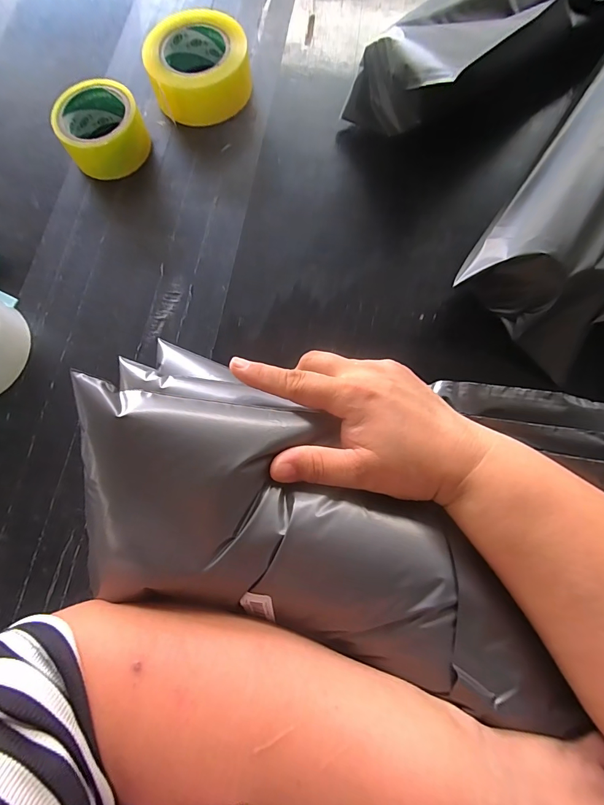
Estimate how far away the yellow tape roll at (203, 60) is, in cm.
45.1
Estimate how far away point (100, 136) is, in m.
0.407
